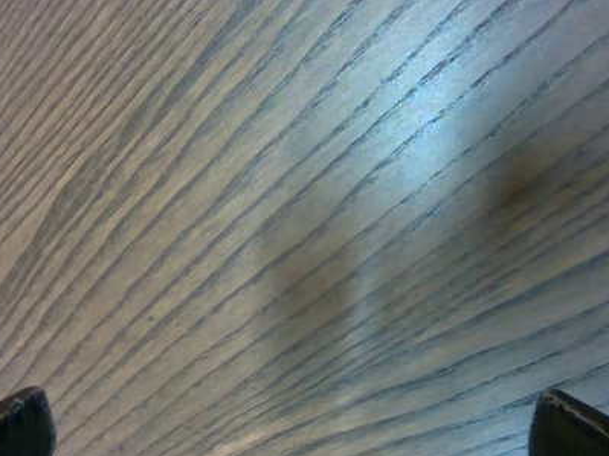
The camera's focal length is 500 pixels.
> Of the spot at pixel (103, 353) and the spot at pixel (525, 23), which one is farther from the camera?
the spot at pixel (103, 353)
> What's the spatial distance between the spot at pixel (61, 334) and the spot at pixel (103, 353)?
2.2 centimetres
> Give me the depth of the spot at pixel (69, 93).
18.3 centimetres
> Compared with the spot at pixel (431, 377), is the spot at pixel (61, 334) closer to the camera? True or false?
false
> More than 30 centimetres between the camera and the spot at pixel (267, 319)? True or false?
false
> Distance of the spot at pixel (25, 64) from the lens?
18.8 centimetres
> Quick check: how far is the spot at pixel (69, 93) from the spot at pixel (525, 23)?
15.5 centimetres
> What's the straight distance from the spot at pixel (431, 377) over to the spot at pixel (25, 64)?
18.7 centimetres
